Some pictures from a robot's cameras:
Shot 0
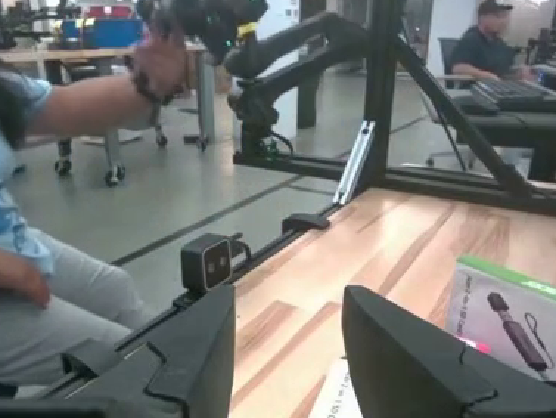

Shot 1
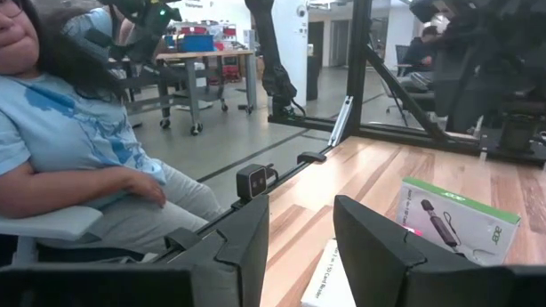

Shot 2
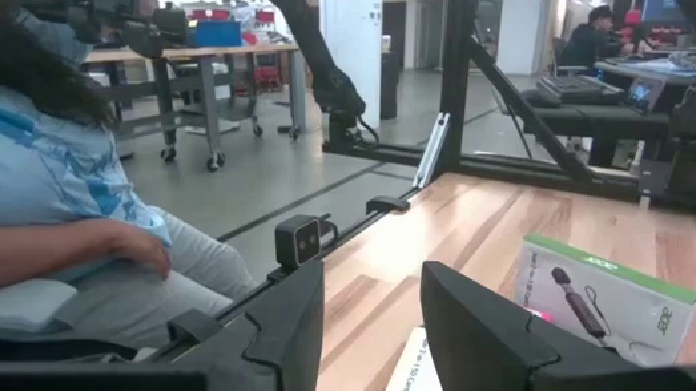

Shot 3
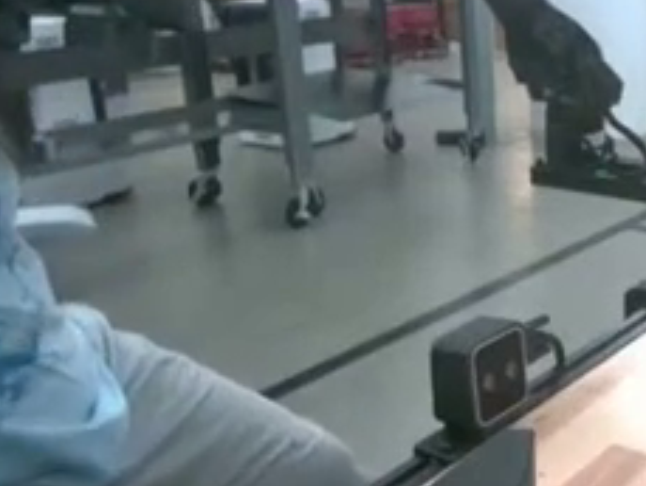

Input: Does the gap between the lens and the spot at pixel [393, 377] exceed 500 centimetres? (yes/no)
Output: no
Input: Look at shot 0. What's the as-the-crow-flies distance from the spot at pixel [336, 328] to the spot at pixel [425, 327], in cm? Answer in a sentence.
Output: The direct distance between the spot at pixel [336, 328] and the spot at pixel [425, 327] works out to 35.3 centimetres.
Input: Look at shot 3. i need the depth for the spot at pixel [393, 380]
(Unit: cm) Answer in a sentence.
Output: The spot at pixel [393, 380] lies at roughly 226.2 centimetres from the camera.
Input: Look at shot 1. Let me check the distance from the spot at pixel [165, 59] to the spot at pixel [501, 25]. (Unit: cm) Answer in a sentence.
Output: The distance from the spot at pixel [165, 59] to the spot at pixel [501, 25] is 324.4 centimetres.
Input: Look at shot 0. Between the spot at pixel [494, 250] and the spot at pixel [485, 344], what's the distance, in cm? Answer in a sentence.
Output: As the crow flies, the spot at pixel [494, 250] to the spot at pixel [485, 344] is 26.2 centimetres.
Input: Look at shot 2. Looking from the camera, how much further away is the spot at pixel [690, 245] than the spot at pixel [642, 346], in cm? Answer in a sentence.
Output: The depth gap between the spot at pixel [642, 346] and the farther spot at pixel [690, 245] is 22.8 centimetres.
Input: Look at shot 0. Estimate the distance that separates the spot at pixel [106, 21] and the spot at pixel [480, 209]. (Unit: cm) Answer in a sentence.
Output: As the crow flies, the spot at pixel [106, 21] to the spot at pixel [480, 209] is 314.0 centimetres.
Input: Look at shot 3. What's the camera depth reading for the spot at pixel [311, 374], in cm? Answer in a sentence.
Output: The range from the camera to the spot at pixel [311, 374] is 233.7 centimetres.
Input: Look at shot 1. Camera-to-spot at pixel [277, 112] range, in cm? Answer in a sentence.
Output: From where the picture was taken, the spot at pixel [277, 112] is about 93.5 centimetres away.
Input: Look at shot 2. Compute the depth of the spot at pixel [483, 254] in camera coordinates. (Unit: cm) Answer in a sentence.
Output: The z-distance from the camera to the spot at pixel [483, 254] is 51.4 centimetres.
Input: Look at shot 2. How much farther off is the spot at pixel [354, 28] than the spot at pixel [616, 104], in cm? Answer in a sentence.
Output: The distance from the camera to the spot at pixel [354, 28] minus the distance to the spot at pixel [616, 104] comes out to 253.0 centimetres.
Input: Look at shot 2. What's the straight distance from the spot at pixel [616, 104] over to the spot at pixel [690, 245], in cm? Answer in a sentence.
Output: In the real scene, the spot at pixel [616, 104] and the spot at pixel [690, 245] are separated by 69.0 centimetres, point to point.
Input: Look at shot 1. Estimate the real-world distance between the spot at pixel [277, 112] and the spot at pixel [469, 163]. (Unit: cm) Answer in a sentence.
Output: Taking depth into account, the spot at pixel [277, 112] and the spot at pixel [469, 163] are 54.2 centimetres apart.
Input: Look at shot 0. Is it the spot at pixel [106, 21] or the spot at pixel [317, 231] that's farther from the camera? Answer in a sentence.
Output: Given the spot at pixel [106, 21] and the spot at pixel [317, 231], the farther one from the lens is the spot at pixel [106, 21].
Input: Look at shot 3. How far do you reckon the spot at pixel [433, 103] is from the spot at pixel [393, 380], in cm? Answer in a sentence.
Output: The spot at pixel [433, 103] and the spot at pixel [393, 380] sit about 289.7 centimetres from each other.
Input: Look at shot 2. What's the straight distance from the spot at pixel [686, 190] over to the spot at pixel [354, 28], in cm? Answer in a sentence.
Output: Taking depth into account, the spot at pixel [686, 190] and the spot at pixel [354, 28] are 333.1 centimetres apart.
